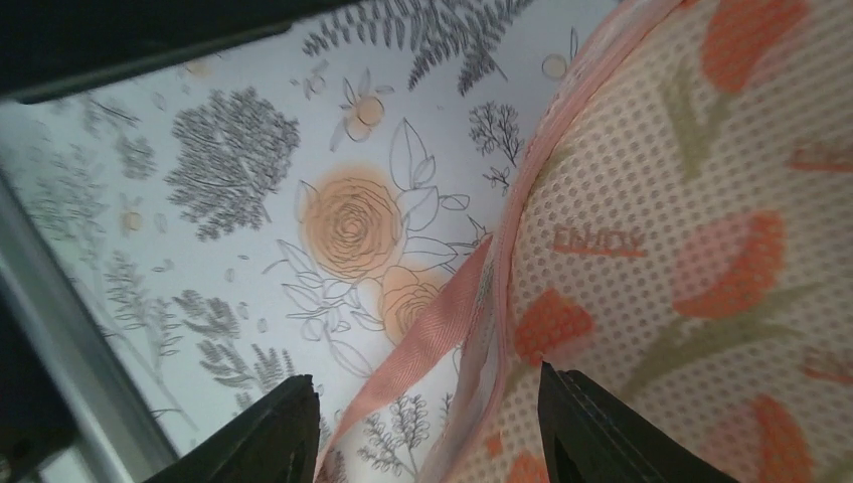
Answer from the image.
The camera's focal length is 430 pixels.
The separation between the fingertips and the laundry bag located at [659, 276] measures six centimetres.
Counting only the direction the gripper points, the peach ribbon strap located at [440, 329] is ahead of the jaw tips by five centimetres.
